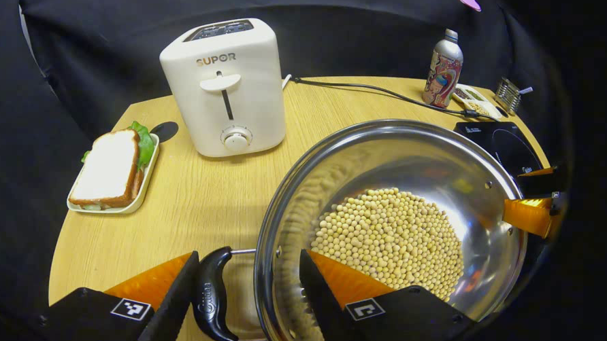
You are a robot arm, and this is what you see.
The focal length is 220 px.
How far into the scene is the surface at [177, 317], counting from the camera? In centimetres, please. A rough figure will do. Roughly 7 centimetres.
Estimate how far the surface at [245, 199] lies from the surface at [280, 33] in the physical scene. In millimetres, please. Roughly 408 millimetres.
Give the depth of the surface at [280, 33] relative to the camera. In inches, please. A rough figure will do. Roughly 15 inches.
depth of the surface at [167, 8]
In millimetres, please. Roughly 250 millimetres.
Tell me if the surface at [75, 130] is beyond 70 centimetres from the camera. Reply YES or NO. NO.
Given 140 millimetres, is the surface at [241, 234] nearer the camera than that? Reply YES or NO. NO.
